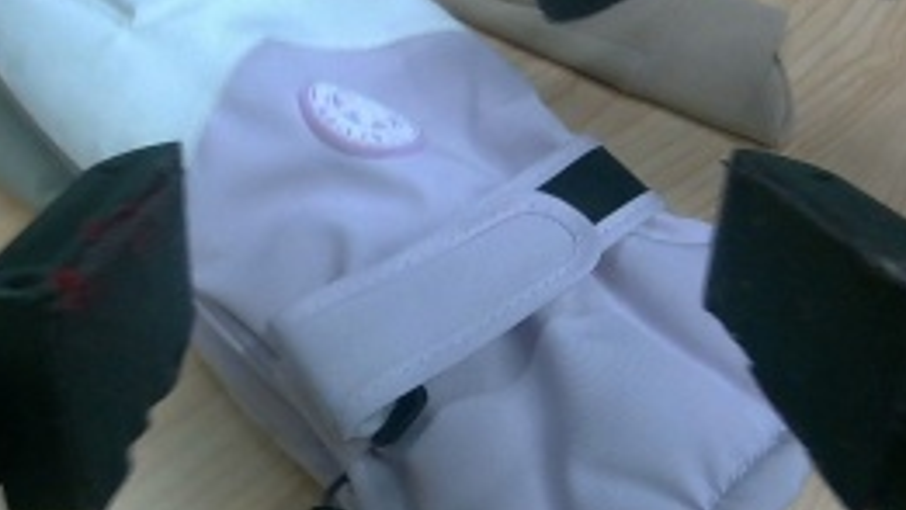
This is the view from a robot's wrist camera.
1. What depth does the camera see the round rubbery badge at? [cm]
Maybe 16.7 cm.
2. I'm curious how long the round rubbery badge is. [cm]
I'd say 2.8 cm.
